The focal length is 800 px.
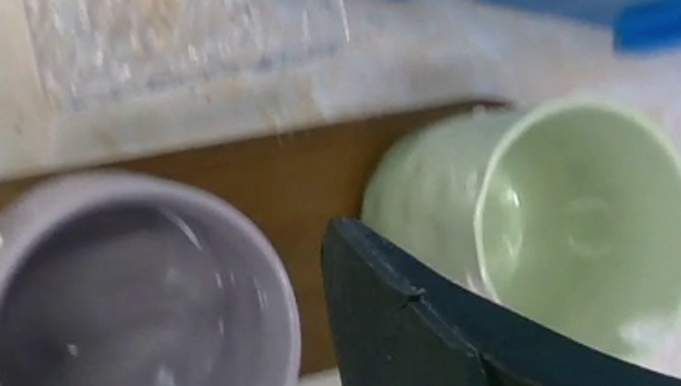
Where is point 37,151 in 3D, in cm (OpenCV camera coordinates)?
(-12.3, -1.6, 30.7)

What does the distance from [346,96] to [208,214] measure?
6.07 inches

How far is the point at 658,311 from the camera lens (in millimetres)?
295

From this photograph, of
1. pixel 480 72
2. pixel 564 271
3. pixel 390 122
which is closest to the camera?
pixel 564 271

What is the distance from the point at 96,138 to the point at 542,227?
182mm

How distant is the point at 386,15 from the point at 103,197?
0.205 m

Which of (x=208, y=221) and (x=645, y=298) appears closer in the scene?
(x=208, y=221)

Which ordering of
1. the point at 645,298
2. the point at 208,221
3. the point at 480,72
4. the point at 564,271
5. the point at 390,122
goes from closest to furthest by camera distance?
the point at 208,221
the point at 645,298
the point at 564,271
the point at 390,122
the point at 480,72

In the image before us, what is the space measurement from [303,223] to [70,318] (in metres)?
0.101

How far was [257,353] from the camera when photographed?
0.834 ft

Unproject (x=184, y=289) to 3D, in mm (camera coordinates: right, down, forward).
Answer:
(-60, 37, 300)

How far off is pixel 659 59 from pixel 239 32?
228mm

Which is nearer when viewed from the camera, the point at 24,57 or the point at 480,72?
the point at 24,57

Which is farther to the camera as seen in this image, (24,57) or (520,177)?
(520,177)

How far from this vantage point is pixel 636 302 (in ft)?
0.982

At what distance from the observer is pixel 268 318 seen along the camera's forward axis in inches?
9.73

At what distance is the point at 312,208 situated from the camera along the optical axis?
0.332 meters

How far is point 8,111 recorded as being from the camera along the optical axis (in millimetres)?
301

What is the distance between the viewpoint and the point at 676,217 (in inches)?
11.72

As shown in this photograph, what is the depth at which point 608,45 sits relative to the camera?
43.1 cm

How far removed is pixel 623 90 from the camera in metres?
0.435

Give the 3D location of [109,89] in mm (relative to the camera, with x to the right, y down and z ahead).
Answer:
(-96, -43, 318)

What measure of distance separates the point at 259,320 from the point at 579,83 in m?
0.240
